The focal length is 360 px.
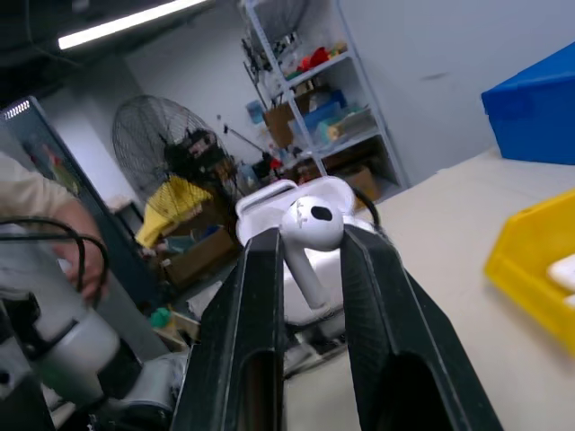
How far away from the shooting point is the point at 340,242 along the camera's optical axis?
0.10m

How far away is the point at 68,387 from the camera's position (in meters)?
0.29

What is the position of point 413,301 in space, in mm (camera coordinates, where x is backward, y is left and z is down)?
(-66, -24, 16)

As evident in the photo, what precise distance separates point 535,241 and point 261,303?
1.232ft

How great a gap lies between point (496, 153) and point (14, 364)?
801 mm

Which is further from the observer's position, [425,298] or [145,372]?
[145,372]

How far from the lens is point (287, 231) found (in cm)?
9.6

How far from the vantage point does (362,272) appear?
74mm

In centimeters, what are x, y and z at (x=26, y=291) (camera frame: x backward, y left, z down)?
(-26.8, 19.9, 6.0)

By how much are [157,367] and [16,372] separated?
0.14m

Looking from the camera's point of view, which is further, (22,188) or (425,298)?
(22,188)

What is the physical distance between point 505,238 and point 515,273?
1.43 inches

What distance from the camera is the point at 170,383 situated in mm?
337

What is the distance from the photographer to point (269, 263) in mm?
75

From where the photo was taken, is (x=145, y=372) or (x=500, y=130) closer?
(x=145, y=372)

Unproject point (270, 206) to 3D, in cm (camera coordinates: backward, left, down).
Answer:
(-22.7, 0.9, -0.5)

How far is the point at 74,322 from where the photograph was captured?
0.962 feet

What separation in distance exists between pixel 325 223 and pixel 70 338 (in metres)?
0.28

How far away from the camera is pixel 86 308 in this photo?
0.32 meters

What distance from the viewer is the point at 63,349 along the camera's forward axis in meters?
0.28

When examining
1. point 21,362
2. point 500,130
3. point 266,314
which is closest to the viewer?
point 266,314

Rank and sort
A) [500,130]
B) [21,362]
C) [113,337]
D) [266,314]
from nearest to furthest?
[266,314] → [21,362] → [113,337] → [500,130]

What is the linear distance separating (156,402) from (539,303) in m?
0.34
